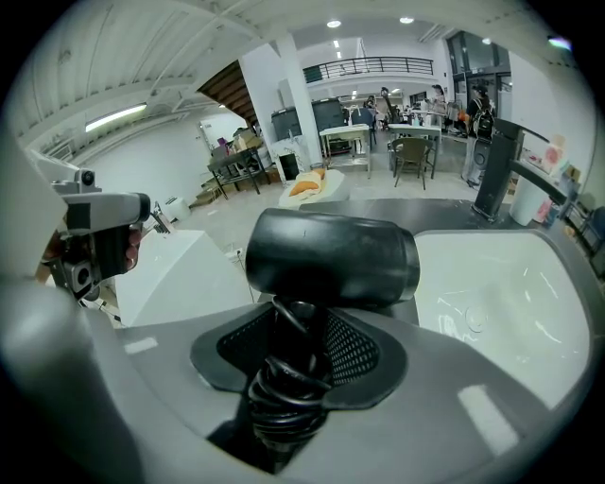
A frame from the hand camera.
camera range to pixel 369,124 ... 200.0 centimetres
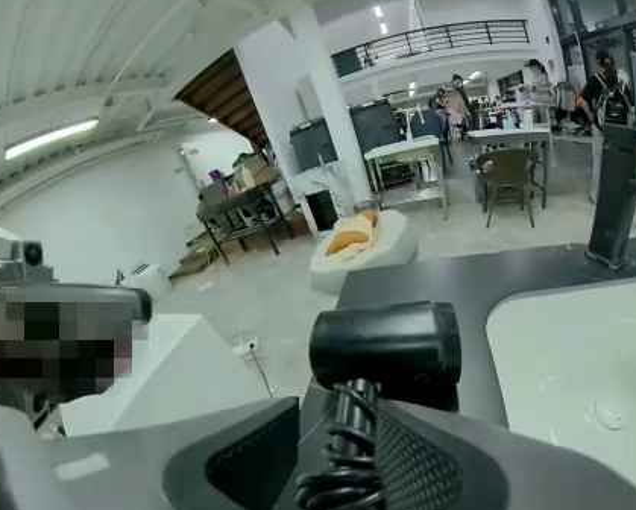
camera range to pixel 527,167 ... 140.1 centimetres
